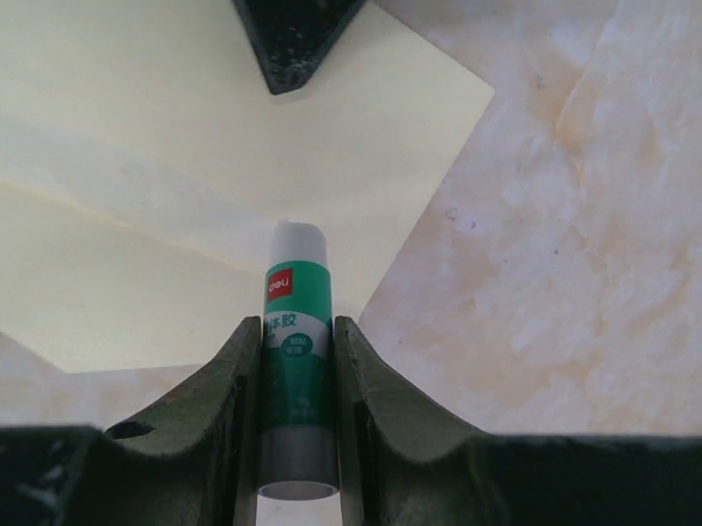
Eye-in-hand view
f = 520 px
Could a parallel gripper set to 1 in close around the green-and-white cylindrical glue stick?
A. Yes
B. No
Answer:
A. Yes
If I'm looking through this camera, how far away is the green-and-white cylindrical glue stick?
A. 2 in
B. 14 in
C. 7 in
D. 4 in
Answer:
D. 4 in
